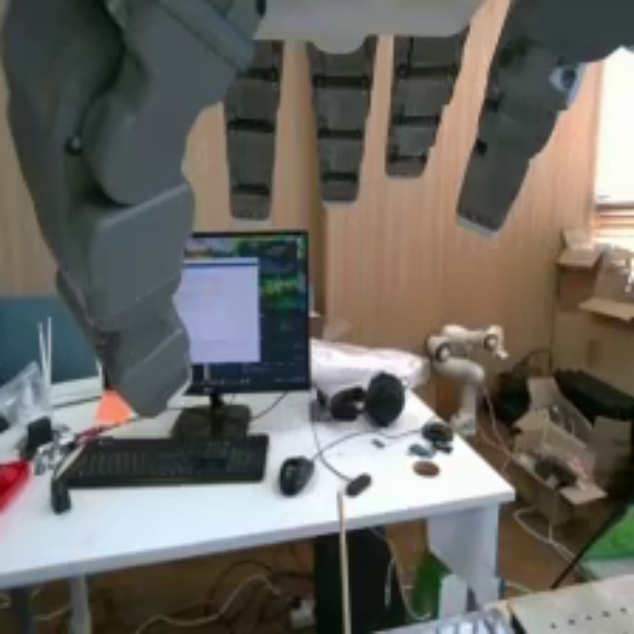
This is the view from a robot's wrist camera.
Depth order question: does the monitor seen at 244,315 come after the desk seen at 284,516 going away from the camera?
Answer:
yep
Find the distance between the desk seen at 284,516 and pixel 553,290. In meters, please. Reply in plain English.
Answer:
The desk seen at 284,516 and pixel 553,290 sit about 3.170 m from each other.
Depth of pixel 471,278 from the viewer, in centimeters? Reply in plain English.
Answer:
Pixel 471,278 lies at roughly 292.8 cm from the camera.
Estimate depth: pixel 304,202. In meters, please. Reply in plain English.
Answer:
The estimated depth of pixel 304,202 from the camera is 2.762 m.
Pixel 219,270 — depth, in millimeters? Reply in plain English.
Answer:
Pixel 219,270 sits 1019 mm from the camera.
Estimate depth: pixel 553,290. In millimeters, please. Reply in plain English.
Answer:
The distance from the camera to pixel 553,290 is 3169 mm.
